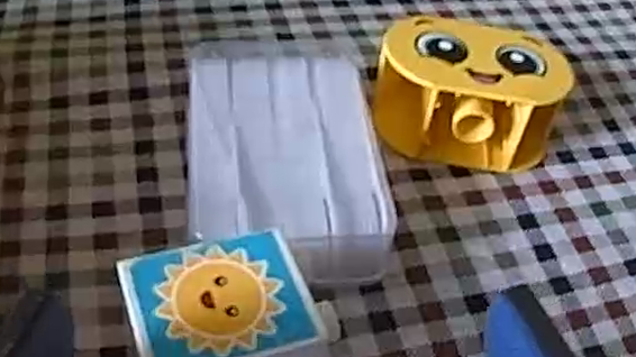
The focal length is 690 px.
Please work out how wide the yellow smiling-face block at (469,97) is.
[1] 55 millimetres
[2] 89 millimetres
1
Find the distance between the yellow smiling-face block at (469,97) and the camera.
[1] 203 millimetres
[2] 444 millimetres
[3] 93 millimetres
1
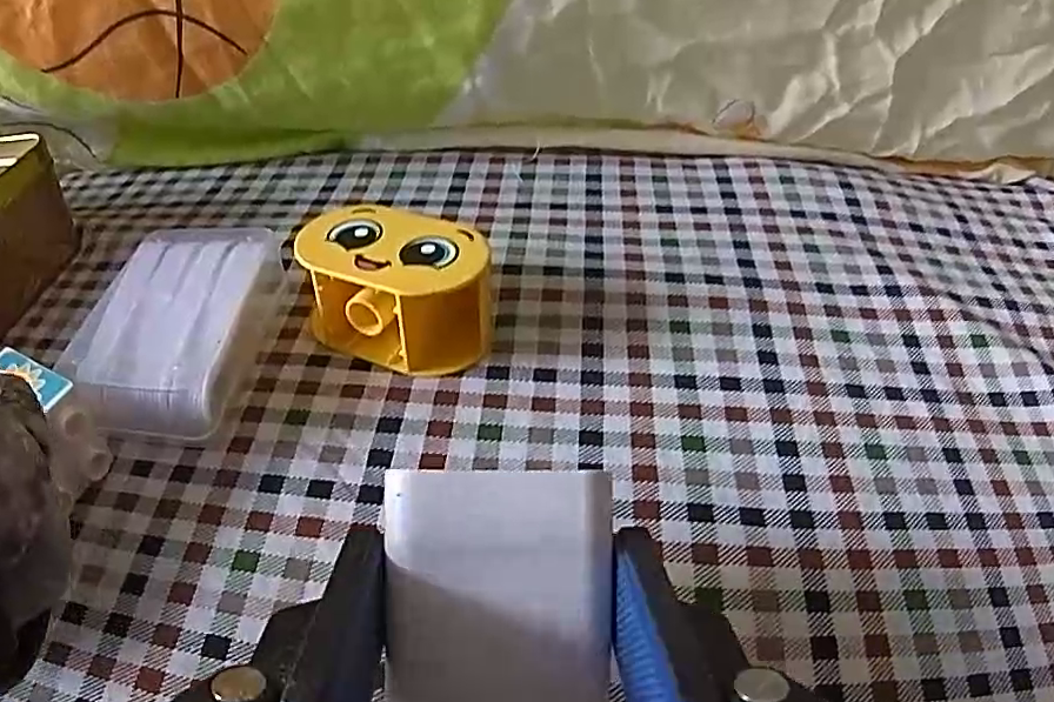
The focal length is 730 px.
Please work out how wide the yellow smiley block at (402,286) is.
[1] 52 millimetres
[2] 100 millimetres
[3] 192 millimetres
1
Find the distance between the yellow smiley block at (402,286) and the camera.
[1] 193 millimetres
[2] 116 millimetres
1
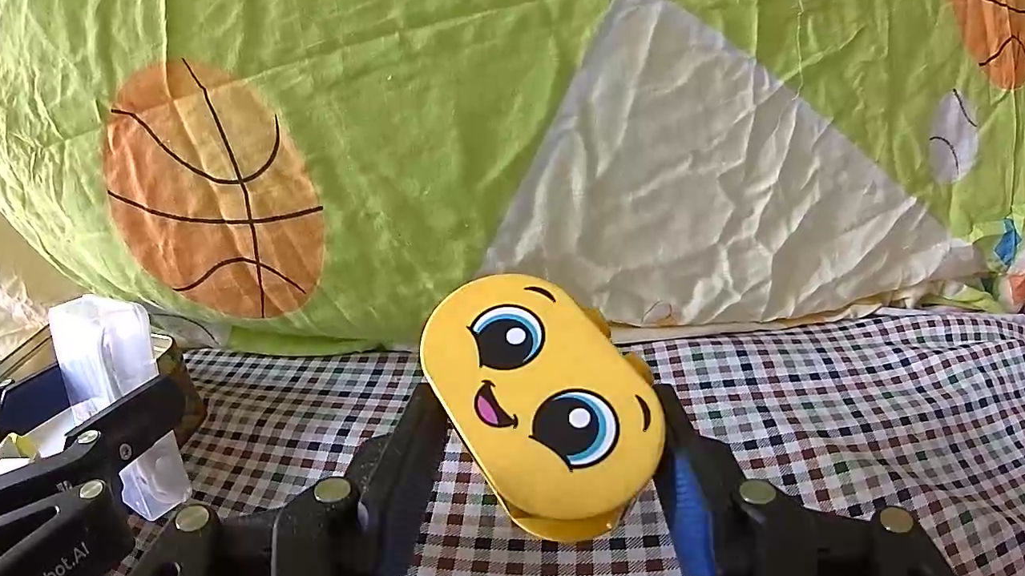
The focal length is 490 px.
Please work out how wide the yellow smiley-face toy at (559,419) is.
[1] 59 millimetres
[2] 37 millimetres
2
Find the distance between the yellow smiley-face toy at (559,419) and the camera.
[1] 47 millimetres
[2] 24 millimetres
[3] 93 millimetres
3
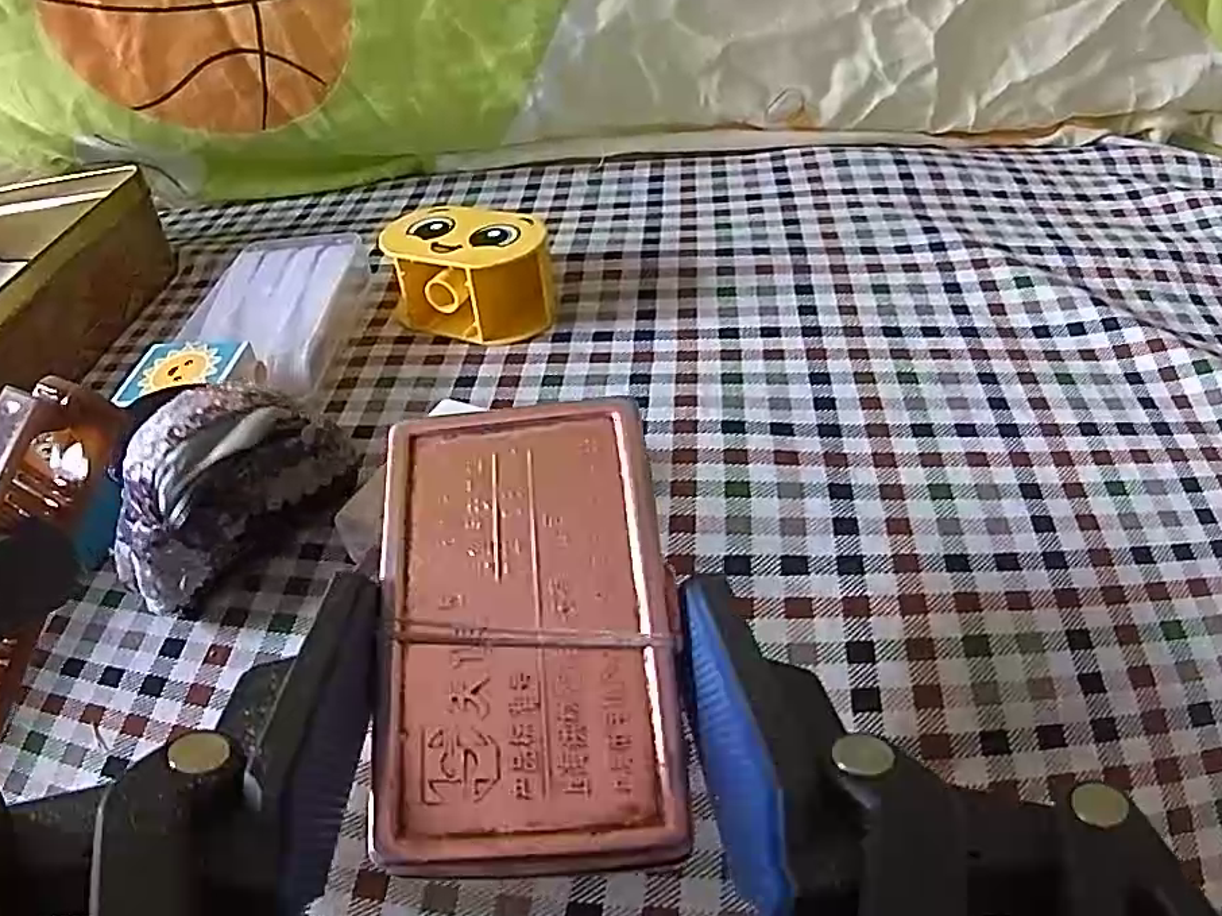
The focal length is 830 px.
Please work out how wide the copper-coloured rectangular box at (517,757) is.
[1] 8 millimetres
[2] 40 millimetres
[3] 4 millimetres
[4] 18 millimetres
2
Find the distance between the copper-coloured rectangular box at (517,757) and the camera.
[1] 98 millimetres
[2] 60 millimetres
1
